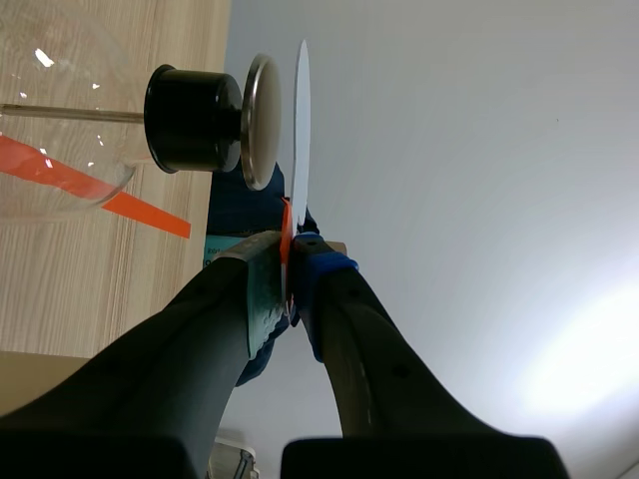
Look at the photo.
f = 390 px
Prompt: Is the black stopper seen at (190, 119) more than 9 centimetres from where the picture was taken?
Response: Yes

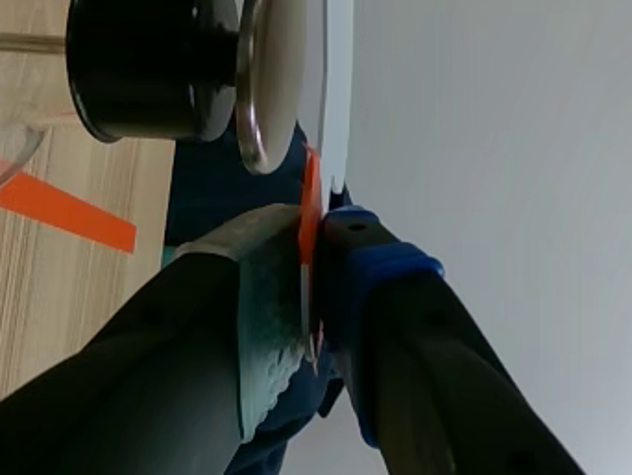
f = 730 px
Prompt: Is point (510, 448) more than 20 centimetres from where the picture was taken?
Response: No

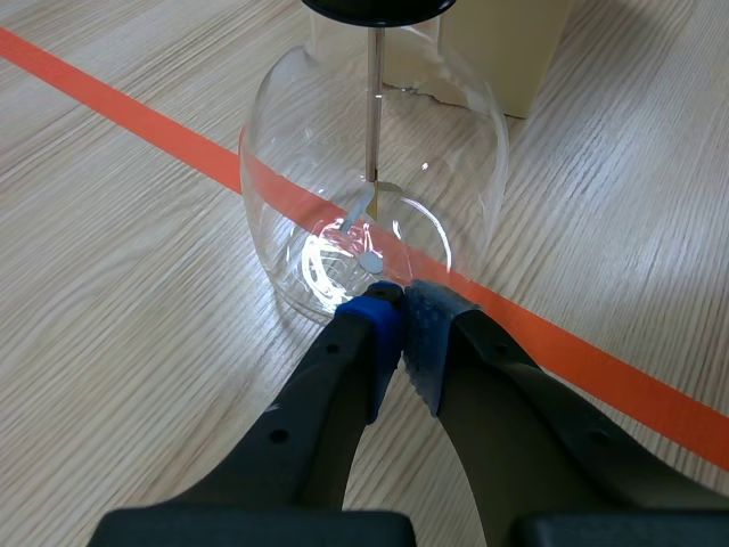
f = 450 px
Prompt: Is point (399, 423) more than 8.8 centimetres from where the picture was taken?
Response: Yes

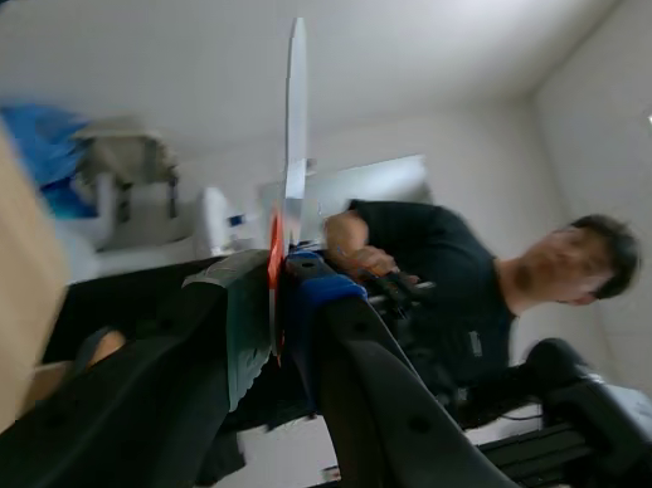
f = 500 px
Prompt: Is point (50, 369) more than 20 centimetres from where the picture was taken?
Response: Yes

